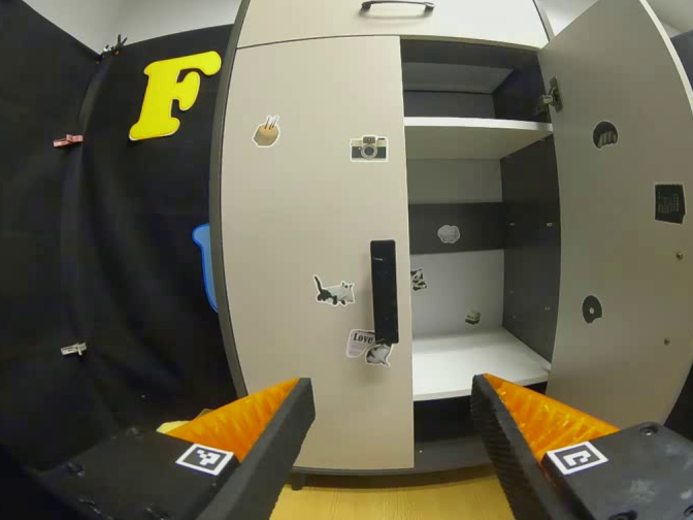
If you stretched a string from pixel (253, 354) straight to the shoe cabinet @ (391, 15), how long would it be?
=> 0.615 m
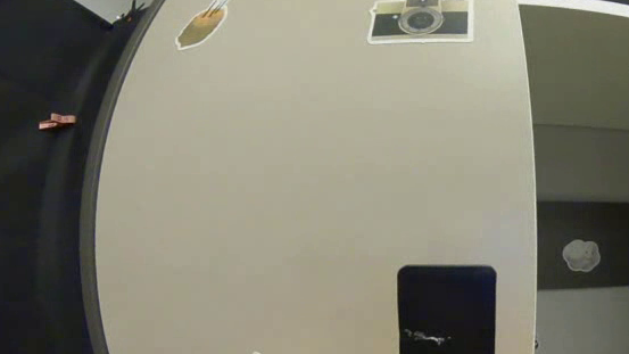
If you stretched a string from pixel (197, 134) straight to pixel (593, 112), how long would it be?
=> 0.389 m
